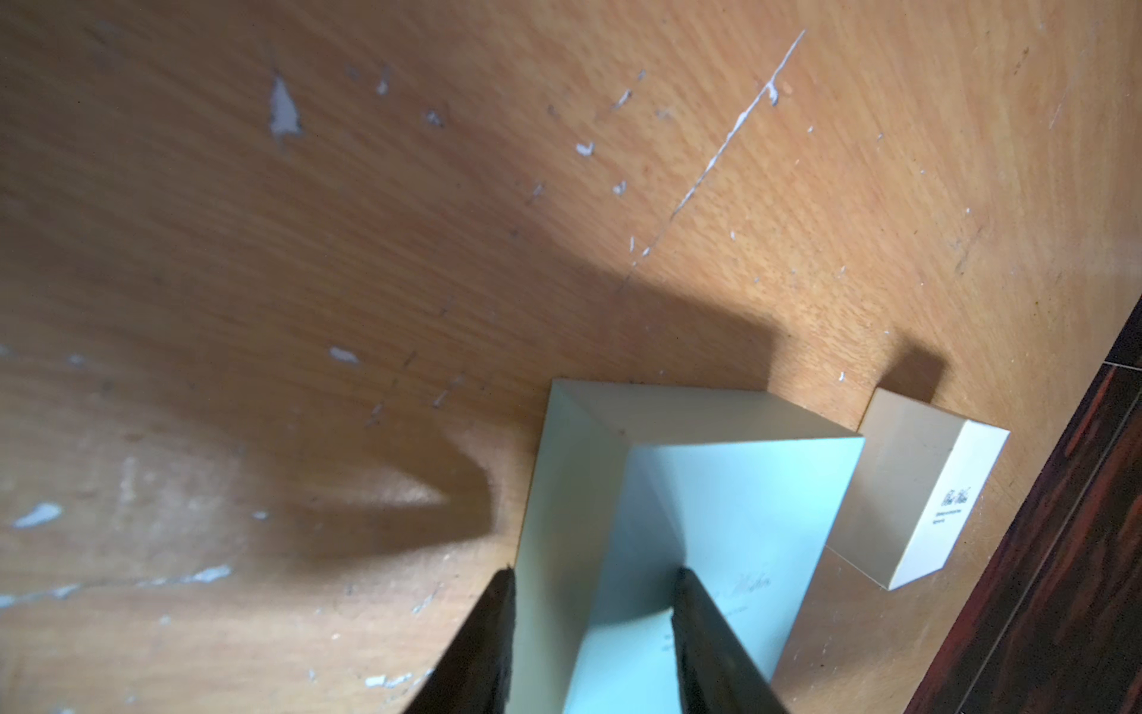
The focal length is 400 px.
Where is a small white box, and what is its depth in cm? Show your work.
Location: (929, 454)
Endpoints: (869, 576), (942, 410)
Apparent size = √((942 - 869)² + (576 - 410)²) = 181 px
Actual size ≈ 8.0 cm
Depth = focal length × actual size / apparent size = 400 × 8.0 / 181 = 17.7 cm
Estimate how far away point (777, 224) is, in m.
0.127
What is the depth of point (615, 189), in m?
0.096
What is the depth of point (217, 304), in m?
0.066
